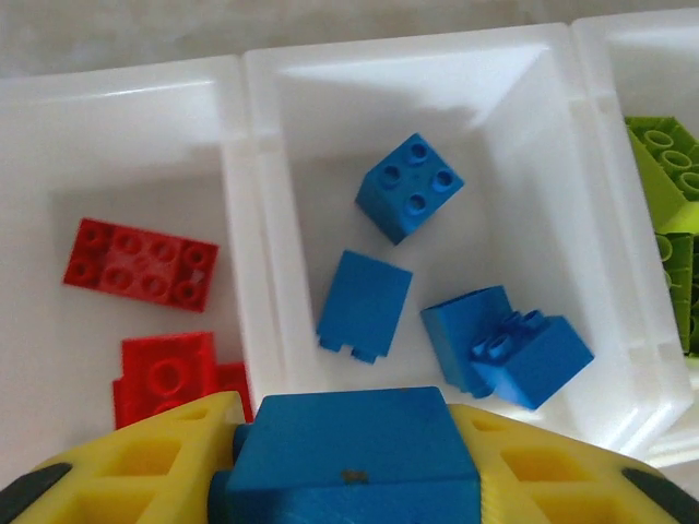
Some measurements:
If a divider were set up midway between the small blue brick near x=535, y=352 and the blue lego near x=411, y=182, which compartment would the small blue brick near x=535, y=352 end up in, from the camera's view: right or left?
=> right
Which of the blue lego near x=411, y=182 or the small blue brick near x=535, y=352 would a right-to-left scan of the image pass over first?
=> the small blue brick
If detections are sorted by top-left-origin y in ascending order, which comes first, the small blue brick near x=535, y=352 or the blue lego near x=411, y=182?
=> the blue lego
